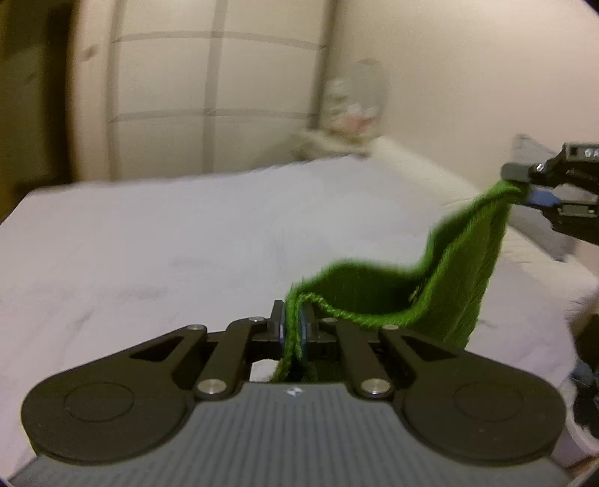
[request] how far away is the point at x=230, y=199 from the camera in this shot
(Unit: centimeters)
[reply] Looks like 111.0 centimeters.
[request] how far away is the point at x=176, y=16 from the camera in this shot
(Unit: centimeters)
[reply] Looks like 133.9 centimeters.
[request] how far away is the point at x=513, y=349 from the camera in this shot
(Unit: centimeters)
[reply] Looks like 54.9 centimeters.
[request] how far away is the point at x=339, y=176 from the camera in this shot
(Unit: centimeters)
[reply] Looks like 124.9 centimeters.
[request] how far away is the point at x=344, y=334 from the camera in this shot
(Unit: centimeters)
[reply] Looks like 9.4 centimeters.
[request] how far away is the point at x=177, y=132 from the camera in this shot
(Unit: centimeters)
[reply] Looks like 182.8 centimeters.
